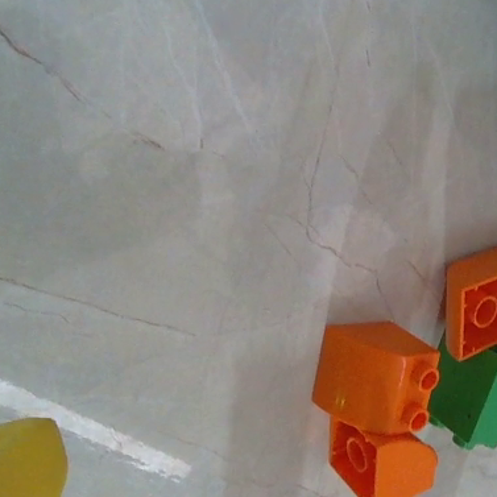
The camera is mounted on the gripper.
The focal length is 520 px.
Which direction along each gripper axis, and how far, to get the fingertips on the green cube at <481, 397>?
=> right 6.4 cm / down 7.1 cm / forward 9.0 cm
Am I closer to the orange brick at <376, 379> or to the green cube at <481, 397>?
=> the orange brick
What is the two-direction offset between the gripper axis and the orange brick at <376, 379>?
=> right 2.0 cm / down 4.8 cm
